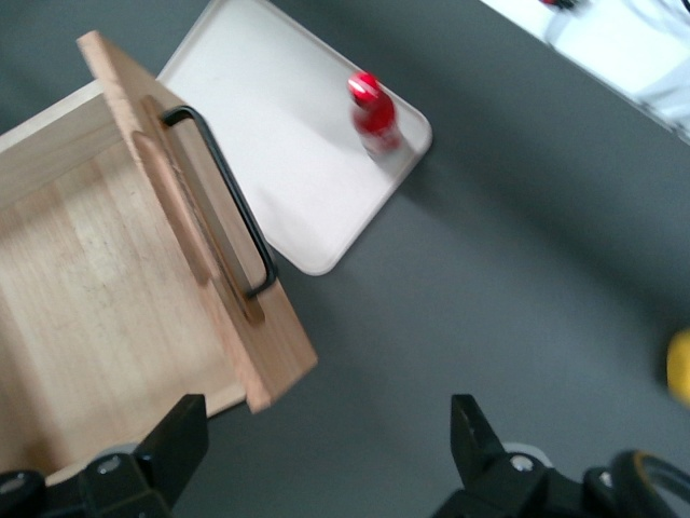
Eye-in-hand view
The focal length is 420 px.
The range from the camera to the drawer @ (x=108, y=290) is 372mm.
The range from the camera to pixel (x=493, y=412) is 554mm.
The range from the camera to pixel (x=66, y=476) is 307mm.
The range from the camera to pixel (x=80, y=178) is 378mm.
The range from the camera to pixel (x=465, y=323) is 560mm.
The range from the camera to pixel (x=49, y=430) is 380mm.
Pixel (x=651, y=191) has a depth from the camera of 522mm.
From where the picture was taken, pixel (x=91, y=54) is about 252mm away.
